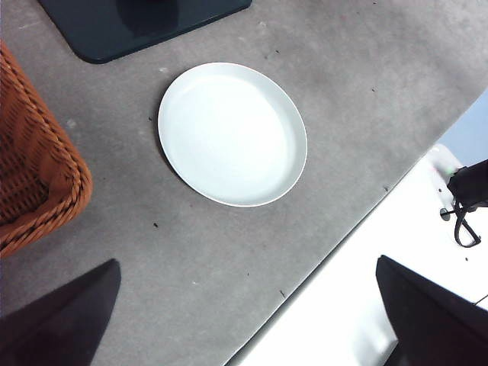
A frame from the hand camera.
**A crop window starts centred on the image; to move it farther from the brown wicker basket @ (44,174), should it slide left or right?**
right

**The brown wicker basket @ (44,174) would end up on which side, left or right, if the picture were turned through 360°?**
left

